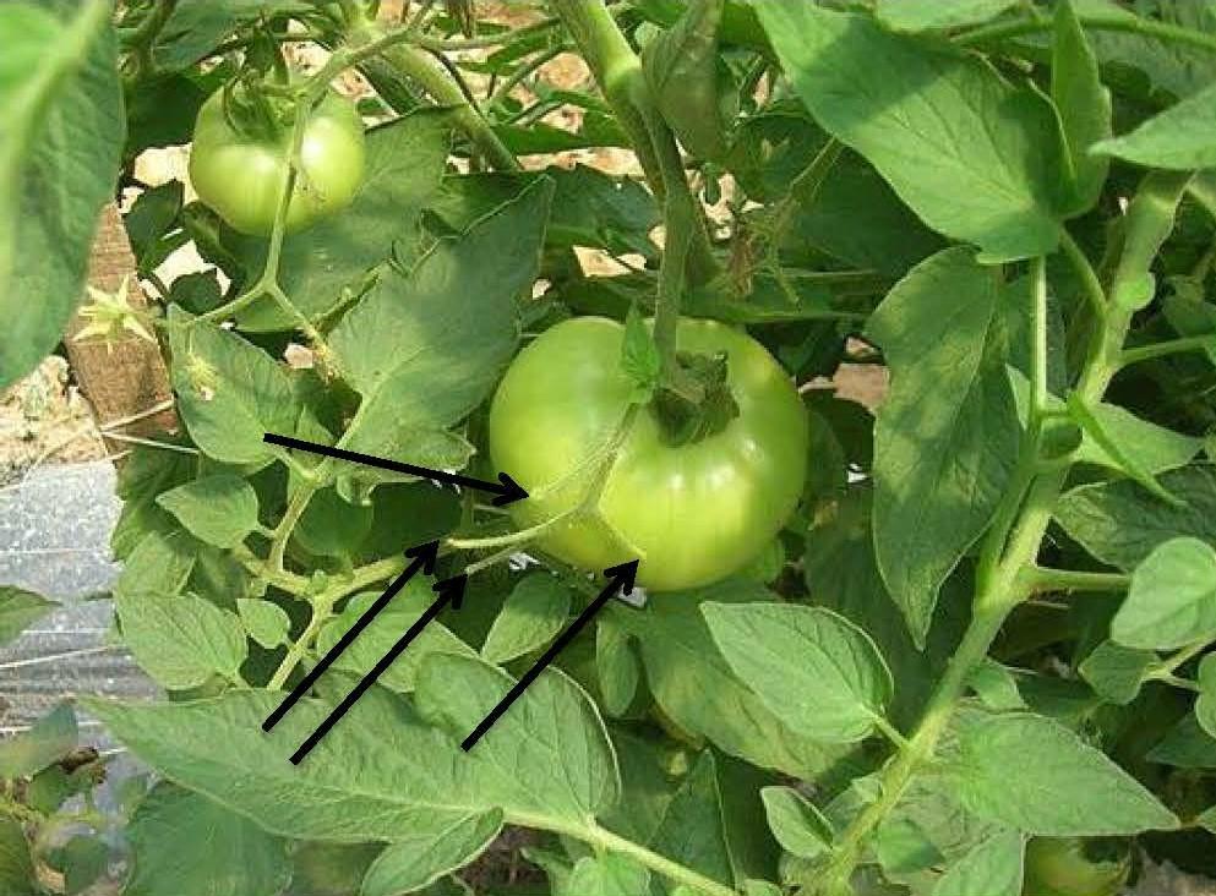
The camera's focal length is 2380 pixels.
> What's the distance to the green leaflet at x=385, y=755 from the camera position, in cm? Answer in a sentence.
In this image, the depth of the green leaflet at x=385, y=755 is roughly 50.4 cm.
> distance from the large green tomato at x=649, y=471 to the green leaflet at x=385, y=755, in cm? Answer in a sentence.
The segment joining the large green tomato at x=649, y=471 and the green leaflet at x=385, y=755 has a length of 9.9 cm.
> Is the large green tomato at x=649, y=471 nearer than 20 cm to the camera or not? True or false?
False
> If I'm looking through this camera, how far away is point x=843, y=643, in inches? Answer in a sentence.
Measured from the camera, point x=843, y=643 is 19.5 in away.
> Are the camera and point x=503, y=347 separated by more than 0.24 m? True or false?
True
